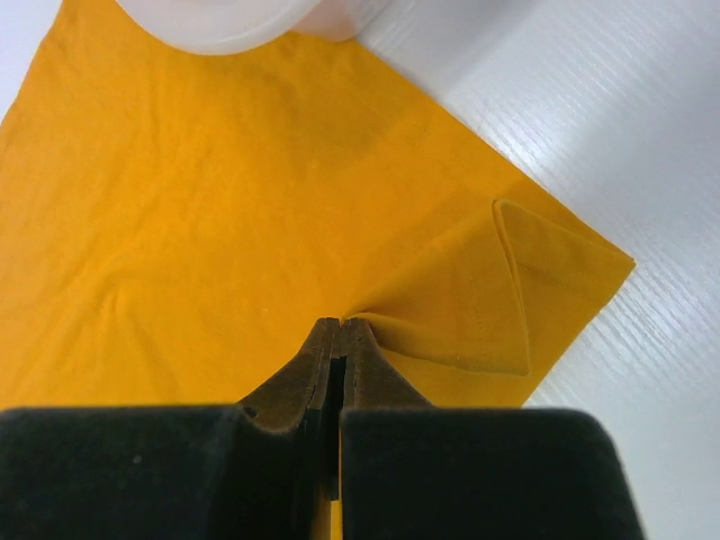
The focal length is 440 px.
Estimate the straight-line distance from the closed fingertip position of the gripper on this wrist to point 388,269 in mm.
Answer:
66

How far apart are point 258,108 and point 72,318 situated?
0.551ft

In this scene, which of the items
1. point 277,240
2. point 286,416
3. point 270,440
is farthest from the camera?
point 277,240

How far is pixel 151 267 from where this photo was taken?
244 millimetres

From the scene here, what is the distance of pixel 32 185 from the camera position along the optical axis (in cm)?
26.3

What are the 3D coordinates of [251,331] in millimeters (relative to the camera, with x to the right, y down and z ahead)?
(-58, 31, 231)

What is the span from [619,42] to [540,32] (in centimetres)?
3.1

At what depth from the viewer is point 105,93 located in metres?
0.245

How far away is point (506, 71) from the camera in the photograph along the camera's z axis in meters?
0.191

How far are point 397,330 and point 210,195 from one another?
0.128 m

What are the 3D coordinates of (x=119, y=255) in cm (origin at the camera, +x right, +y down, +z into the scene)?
(-13.8, -0.9, 24.9)

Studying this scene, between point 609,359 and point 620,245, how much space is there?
0.049m

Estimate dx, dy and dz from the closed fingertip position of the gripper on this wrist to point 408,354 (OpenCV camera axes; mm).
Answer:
(25, 14, 30)

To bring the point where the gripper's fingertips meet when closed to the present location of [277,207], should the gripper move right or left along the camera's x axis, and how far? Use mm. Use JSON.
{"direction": "left", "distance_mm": 37}

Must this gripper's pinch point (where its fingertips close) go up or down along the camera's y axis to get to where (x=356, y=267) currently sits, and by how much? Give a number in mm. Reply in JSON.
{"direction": "up", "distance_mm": 22}

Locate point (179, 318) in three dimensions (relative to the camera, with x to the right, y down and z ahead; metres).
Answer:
(-0.101, 0.026, 0.242)

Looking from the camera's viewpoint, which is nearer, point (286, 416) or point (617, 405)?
point (286, 416)

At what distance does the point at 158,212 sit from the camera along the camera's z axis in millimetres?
241

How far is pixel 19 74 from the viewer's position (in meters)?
0.261

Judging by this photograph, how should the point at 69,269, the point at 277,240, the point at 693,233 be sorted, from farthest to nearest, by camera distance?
the point at 69,269 → the point at 277,240 → the point at 693,233

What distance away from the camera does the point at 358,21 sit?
195mm

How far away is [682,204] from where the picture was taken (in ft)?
0.581

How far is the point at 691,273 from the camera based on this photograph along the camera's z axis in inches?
7.01

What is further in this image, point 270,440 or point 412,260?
point 412,260

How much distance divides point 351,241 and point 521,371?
9.7 cm

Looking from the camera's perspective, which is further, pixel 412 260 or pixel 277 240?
pixel 277 240

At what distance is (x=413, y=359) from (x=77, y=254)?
0.680 ft
